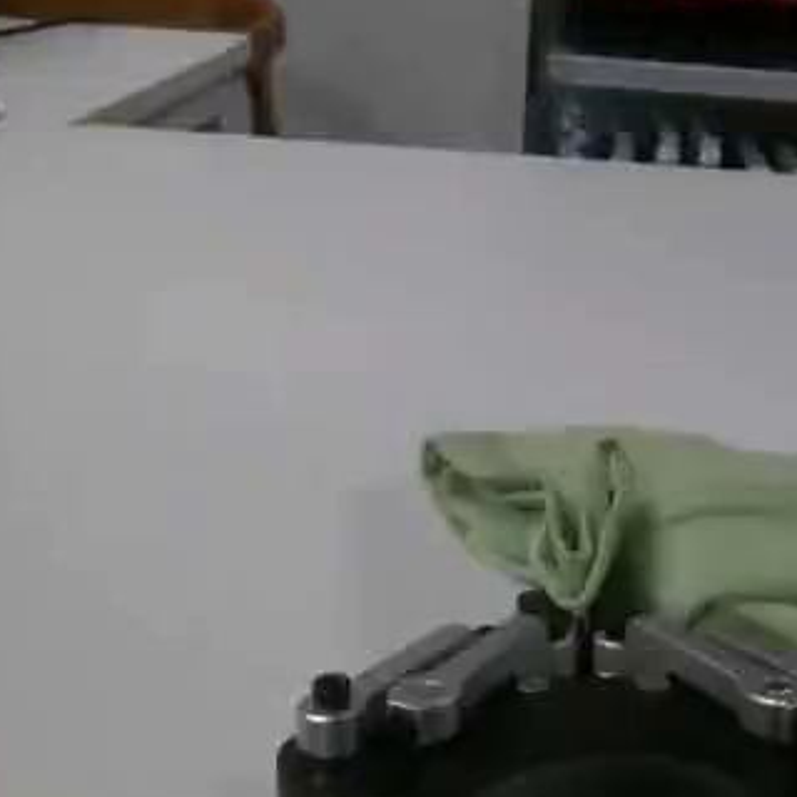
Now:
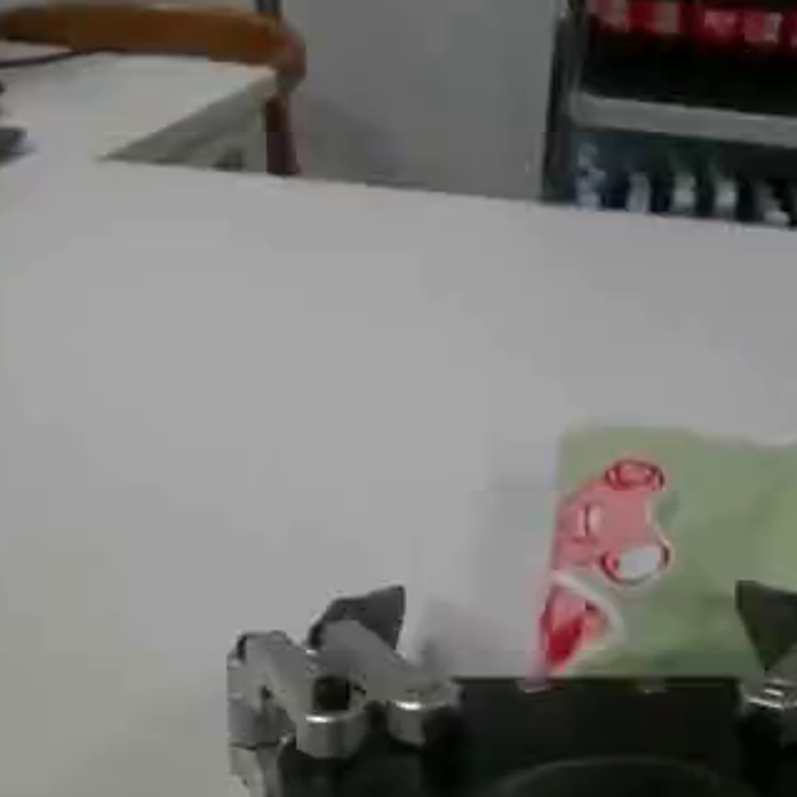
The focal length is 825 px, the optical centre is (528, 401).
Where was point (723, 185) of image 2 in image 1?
[707, 142]
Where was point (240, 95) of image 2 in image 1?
[214, 61]
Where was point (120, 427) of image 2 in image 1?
[83, 369]
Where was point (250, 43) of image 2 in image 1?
[225, 12]
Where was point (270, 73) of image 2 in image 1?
[244, 38]
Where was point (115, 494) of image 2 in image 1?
[77, 430]
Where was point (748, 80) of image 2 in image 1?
[728, 34]
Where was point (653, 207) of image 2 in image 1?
[638, 160]
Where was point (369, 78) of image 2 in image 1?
[351, 46]
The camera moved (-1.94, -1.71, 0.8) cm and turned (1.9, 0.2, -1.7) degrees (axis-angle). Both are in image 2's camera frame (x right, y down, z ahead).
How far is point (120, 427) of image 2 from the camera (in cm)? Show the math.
Same point in image 1: (83, 369)
Lens distortion: small
Without the rotation = (83, 369) rotated by (-1.9, -0.2, 1.7) degrees = (80, 383)
Disparity in y = 383 - 427 = -44 px
Pixels from centre = 383 - 401 = -18 px
Depth = (focal length * move down - pixels from centre * move ahead) / disparity = (825 * (-1.71) - (-18) * 0.8) / (-44) = (-1410.75 - (-14.4)) / (-44) = -1396.35 / (-44) = 31.7 cm
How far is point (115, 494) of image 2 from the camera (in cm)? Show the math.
Same point in image 1: (77, 430)
Lens distortion: small
Without the rotation = (77, 430) rotated by (-1.9, -0.2, 1.7) degrees = (72, 444)
Disparity in y = 444 - 494 = -50 px
Pixels from centre = 444 - 401 = 43 px
Depth = (focal length * move down - pixels from centre * move ahead) / disparity = (825 * (-1.71) - 43 * 0.8) / (-50) = (-1410.75 - 34.4) / (-50) = -1445.15 / (-50) = 28.9 cm
